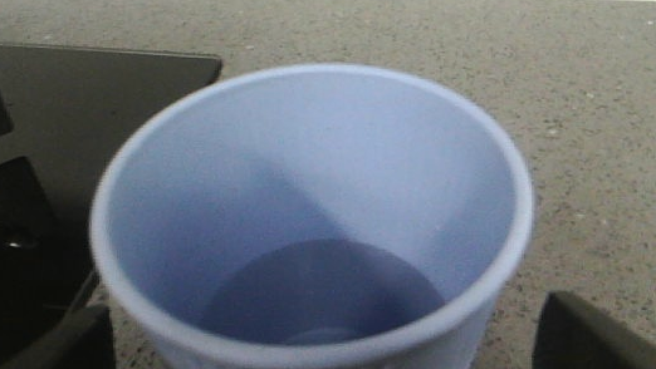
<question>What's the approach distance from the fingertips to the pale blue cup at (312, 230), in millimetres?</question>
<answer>61 mm</answer>
